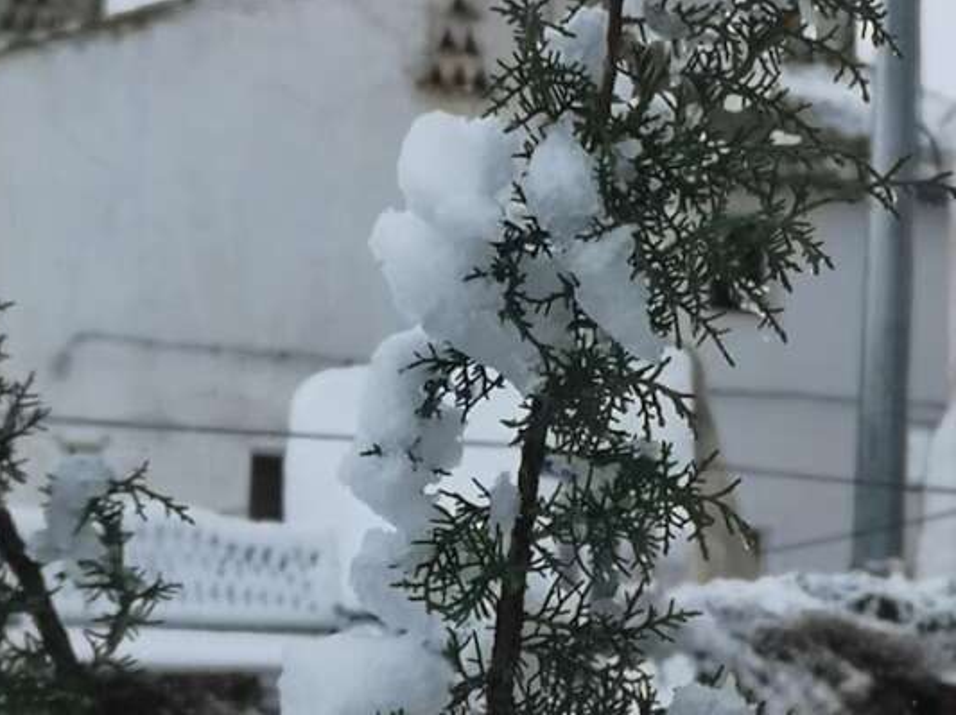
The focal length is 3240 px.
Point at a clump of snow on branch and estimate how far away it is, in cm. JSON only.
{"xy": [72, 509], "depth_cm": 223.2}
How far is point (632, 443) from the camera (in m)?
1.867
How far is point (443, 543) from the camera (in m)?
1.876
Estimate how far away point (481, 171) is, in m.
1.855
